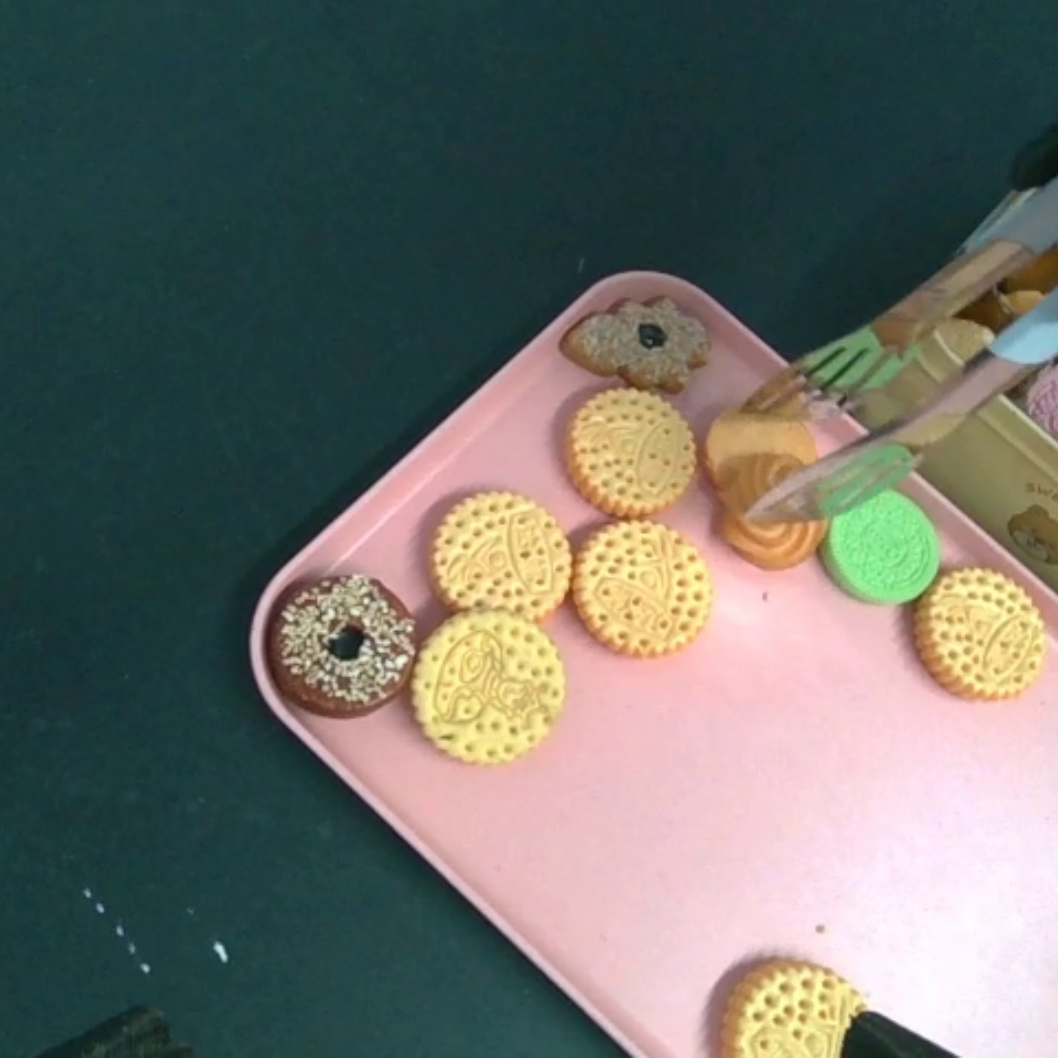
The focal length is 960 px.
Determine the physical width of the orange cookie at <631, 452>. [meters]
about 0.046 meters
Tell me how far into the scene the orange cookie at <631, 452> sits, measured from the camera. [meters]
about 0.335 meters
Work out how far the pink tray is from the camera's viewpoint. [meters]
about 0.312 meters
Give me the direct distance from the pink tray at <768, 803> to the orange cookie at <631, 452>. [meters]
about 0.125 meters
